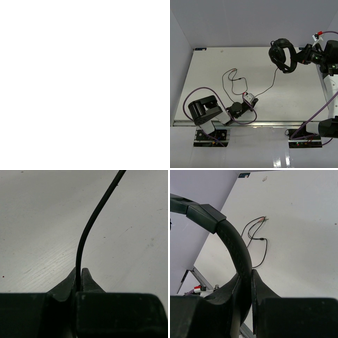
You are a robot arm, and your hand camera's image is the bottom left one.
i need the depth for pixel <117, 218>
Looking through the camera, pixel <117, 218> is about 29.7 cm away.
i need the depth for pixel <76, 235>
Looking through the camera, pixel <76, 235> is about 26.3 cm away.
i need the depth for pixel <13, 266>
Looking through the camera, pixel <13, 266> is about 21.9 cm away.
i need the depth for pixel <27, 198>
Looking through the camera, pixel <27, 198> is about 31.6 cm away.
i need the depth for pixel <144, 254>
Looking through the camera, pixel <144, 254> is about 24.7 cm away.
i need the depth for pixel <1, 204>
Looking through the camera, pixel <1, 204> is about 29.9 cm away.
